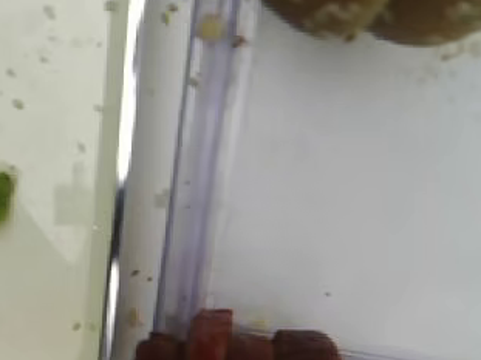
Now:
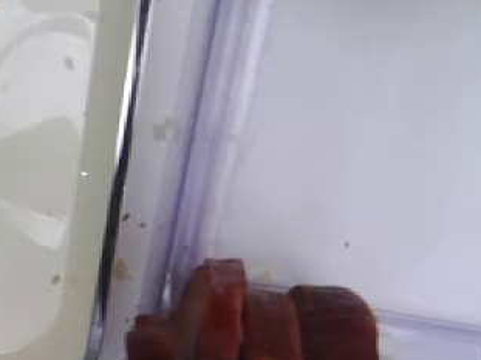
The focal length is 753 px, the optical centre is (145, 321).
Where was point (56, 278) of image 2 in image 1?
[77, 326]
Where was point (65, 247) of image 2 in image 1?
[84, 298]
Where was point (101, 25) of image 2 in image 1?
[104, 115]
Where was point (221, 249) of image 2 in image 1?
[218, 300]
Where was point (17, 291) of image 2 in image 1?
[45, 336]
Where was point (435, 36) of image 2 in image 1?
[391, 114]
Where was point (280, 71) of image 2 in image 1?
[259, 148]
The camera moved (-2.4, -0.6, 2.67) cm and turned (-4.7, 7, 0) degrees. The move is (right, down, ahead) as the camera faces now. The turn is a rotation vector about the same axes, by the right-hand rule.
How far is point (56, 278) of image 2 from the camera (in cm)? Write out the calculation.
Same point in image 1: (77, 326)
Lens distortion: small
Without the rotation = (77, 326) rotated by (4.7, -7, 0) degrees = (-18, 264)
Disparity in x = -18 - 56 = -74 px
Pixels from centre = -18 - 145 = -163 px
Depth = (focal length * move right - pixels from centre * move ahead) / disparity = (753 * (-2.4) - (-163) * 2.67) / (-74) = (-1807.2 - (-435.21)) / (-74) = -1371.99 / (-74) = 18.5 cm
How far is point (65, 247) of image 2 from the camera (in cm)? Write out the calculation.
Same point in image 1: (84, 298)
Lens distortion: small
Without the rotation = (84, 298) rotated by (4.7, -7, 0) degrees = (-11, 235)
Disparity in x = -11 - 65 = -76 px
Pixels from centre = -11 - 145 = -156 px
Depth = (focal length * move right - pixels from centre * move ahead) / disparity = (753 * (-2.4) - (-156) * 2.67) / (-76) = (-1807.2 - (-416.52)) / (-76) = -1390.68 / (-76) = 18.3 cm
